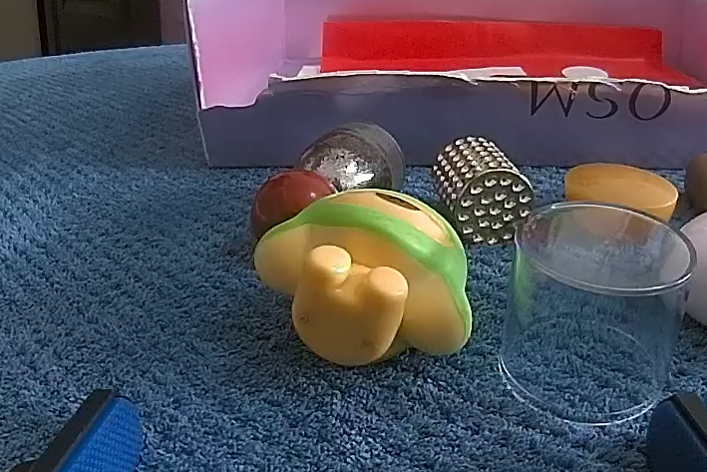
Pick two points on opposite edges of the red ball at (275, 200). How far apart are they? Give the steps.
Physical span ≈ 2.3 cm
Endpoints: (250, 216), (319, 174)
Span in pixels = √((319 - 250)² + (216 - 174)²) = 81 px
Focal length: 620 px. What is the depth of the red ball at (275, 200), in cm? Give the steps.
Distance = focal length · physical span / span in pixels = 620 · 2.3 / 81 = 17.6 cm
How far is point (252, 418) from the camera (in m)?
0.117
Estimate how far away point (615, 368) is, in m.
0.111
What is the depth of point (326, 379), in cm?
12.9
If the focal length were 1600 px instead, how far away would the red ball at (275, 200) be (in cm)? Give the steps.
Distance = focal length · physical span / span in pixels = 1600 · 2.3 / 81 = 45.4 cm
